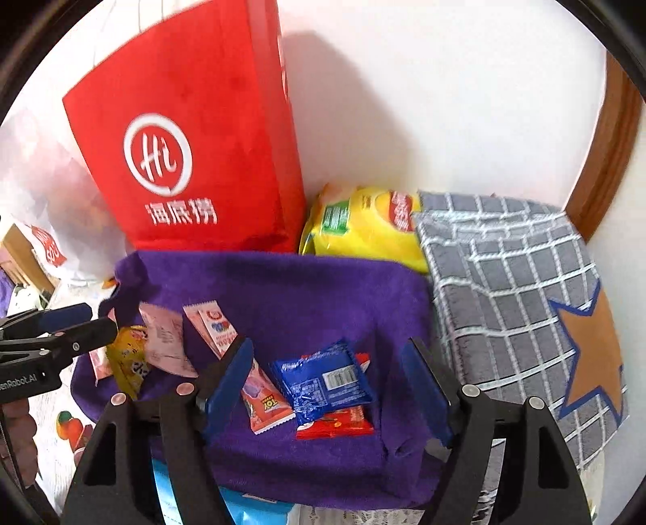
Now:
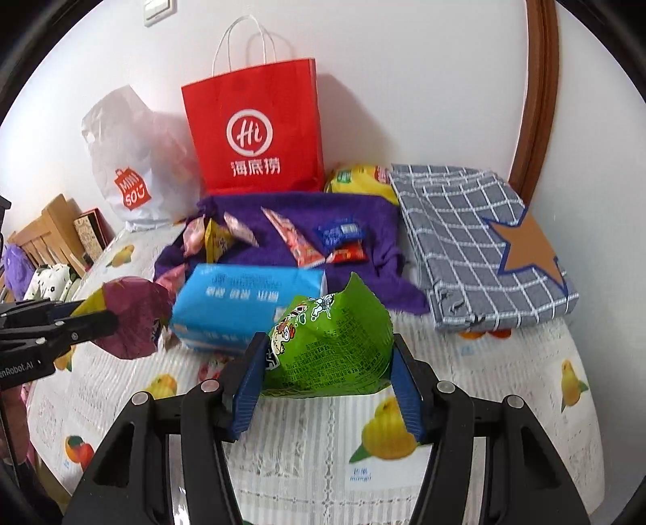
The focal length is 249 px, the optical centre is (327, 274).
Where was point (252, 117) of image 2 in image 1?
[153, 128]
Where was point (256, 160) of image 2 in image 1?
[177, 203]
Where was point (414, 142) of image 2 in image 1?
[453, 153]
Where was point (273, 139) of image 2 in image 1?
[195, 164]
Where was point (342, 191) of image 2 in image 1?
[333, 251]
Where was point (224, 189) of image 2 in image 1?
[149, 242]
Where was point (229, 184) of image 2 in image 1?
[152, 237]
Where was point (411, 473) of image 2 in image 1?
out of view
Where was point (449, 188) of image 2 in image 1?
[509, 244]
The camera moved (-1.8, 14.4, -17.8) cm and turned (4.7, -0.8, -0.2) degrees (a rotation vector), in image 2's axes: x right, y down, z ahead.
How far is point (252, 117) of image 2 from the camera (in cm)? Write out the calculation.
Match in image 1: (153, 128)
Lens distortion: too large to triangulate
Depth by eye ≈ 32.9 cm
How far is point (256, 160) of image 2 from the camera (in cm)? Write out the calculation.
Match in image 1: (177, 203)
Lens distortion: too large to triangulate
Depth by eye ≈ 38.8 cm
